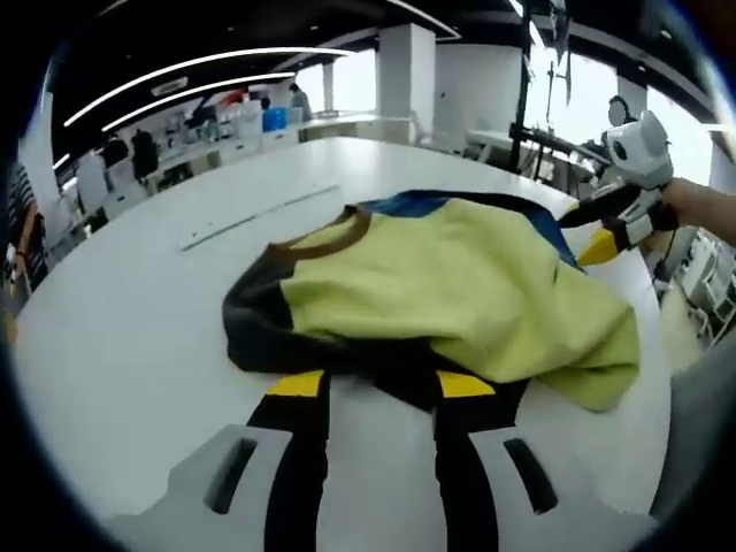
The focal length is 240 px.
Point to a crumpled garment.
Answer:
[460,288]

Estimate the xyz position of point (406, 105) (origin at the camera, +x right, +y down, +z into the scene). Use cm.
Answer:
(45.0, -267.9, 324.9)

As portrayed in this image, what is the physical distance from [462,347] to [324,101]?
20.602ft

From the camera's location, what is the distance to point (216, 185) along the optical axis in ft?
1.595

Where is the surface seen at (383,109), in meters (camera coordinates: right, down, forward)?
(0.087, -2.817, 3.575)

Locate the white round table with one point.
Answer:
[138, 334]

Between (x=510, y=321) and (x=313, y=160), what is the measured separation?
625 millimetres

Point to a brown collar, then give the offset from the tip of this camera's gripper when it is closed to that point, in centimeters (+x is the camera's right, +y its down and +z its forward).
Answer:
[334, 239], offset (-4.2, -8.3, 11.8)

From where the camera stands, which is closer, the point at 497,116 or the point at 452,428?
the point at 452,428

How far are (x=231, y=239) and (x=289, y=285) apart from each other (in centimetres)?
17.3

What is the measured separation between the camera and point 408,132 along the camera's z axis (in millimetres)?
2972

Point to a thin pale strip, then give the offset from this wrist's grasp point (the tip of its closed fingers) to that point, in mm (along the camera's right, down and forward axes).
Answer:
(259, 216), offset (-174, -132, 200)

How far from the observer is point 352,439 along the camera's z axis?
0.109m

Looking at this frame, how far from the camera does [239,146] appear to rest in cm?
169.2

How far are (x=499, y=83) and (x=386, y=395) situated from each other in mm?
4589

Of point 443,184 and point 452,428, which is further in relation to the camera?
point 443,184

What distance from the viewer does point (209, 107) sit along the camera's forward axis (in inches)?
141.90

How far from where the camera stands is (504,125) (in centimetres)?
311.3

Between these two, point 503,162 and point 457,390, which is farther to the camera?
point 503,162

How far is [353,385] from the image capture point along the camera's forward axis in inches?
5.30

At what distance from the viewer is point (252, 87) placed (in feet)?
13.112
